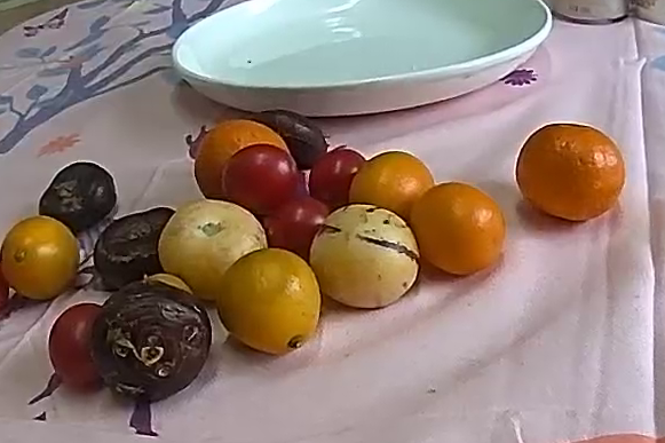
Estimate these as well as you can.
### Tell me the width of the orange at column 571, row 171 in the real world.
roughly 4.6cm

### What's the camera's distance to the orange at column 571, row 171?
roughly 27.8cm

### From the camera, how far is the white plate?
roughly 48.0cm

